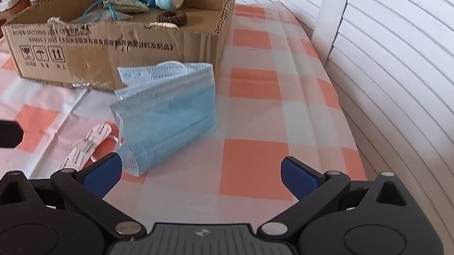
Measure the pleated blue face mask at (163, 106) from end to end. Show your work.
Real size ≈ 7.6 cm
Edge pixels: (158, 64), (170, 156)
Size in pixels = √((170 − 158)² + (156 − 64)²) = 93 px
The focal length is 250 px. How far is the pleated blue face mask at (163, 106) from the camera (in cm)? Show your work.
Depth = focal length × real size ÷ size in pixels = 250 × 7.6 ÷ 93 = 20.4 cm
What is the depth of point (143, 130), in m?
0.178
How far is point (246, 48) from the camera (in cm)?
33.1
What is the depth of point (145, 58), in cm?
21.1
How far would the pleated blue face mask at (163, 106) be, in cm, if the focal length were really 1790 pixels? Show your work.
Depth = focal length × real size ÷ size in pixels = 1790 × 7.6 ÷ 93 = 146.3 cm
